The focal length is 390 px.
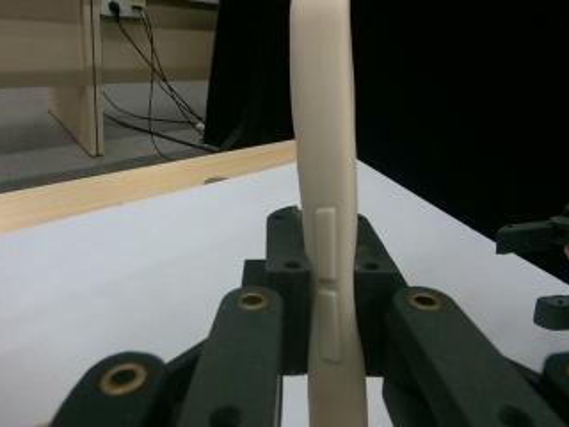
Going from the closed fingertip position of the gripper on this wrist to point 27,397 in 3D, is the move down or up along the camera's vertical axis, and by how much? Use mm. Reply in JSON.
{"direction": "down", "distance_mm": 109}

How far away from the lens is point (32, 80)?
1.366 meters

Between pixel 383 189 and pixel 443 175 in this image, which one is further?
pixel 443 175

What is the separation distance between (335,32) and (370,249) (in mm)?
48

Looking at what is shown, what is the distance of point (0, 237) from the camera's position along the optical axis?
34.2 centimetres

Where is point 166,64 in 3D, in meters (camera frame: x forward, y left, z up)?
(1.647, 0.507, 0.638)

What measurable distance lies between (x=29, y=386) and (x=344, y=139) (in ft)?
0.897

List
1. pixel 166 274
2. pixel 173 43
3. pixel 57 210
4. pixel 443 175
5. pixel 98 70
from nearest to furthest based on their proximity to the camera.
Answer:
pixel 166 274 < pixel 57 210 < pixel 443 175 < pixel 98 70 < pixel 173 43

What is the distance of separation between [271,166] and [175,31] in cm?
125.3

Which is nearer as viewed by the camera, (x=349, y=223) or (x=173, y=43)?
(x=349, y=223)

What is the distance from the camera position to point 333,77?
0.255 ft

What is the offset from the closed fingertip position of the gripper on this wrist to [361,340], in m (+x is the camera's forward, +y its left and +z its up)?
(-0.031, -0.008, -0.020)

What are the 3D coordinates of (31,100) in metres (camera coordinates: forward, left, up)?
(1.965, 1.305, 0.583)

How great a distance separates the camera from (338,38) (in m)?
0.077

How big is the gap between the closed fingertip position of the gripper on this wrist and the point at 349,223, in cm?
3.3

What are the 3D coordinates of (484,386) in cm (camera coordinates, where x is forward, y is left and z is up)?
(5.0, -2.6, -2.3)

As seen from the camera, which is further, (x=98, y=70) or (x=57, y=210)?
(x=98, y=70)

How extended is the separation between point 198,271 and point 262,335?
12.45 inches

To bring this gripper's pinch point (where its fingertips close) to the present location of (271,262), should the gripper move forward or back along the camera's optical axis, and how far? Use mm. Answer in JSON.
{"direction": "back", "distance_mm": 31}

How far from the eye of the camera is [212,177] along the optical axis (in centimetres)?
54.9

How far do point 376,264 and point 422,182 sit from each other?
3.708ft

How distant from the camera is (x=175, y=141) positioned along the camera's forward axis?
1.878m

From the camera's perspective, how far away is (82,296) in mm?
312

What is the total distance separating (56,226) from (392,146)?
101.4cm

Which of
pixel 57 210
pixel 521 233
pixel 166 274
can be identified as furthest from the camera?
pixel 57 210

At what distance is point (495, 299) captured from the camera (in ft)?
1.420

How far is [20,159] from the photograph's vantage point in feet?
5.073
